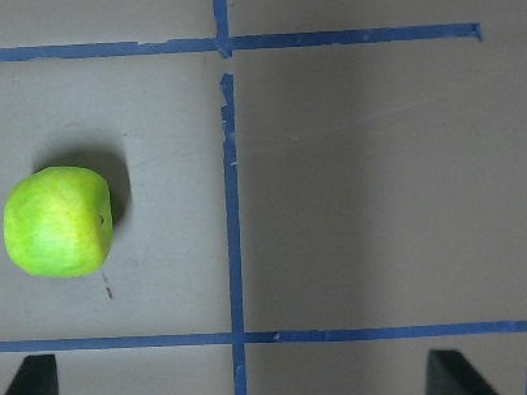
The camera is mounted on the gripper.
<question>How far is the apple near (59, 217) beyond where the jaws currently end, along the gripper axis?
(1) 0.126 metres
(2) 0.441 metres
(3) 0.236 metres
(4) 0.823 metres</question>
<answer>3</answer>
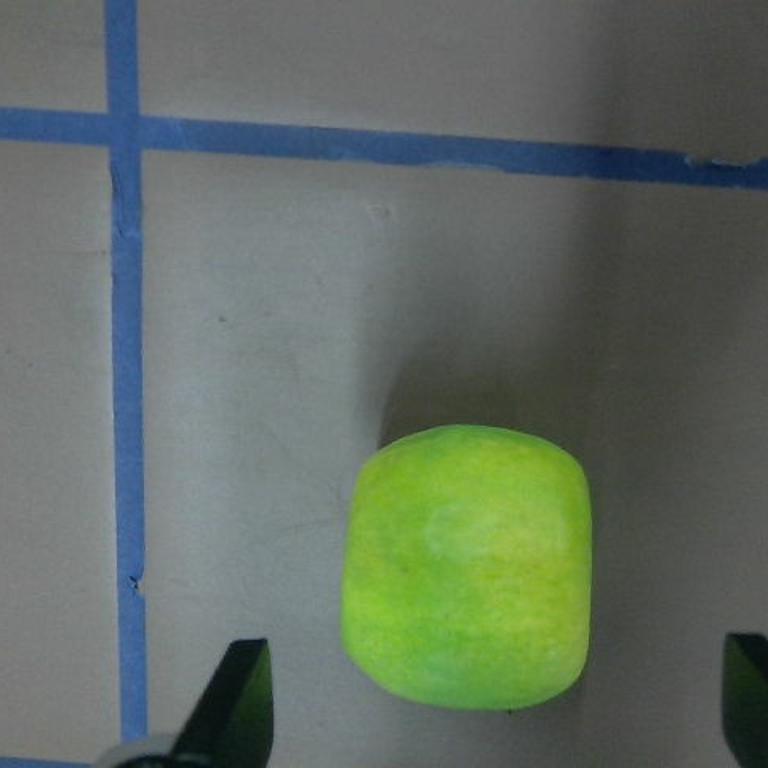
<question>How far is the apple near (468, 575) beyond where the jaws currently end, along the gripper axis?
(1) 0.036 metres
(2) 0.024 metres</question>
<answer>2</answer>
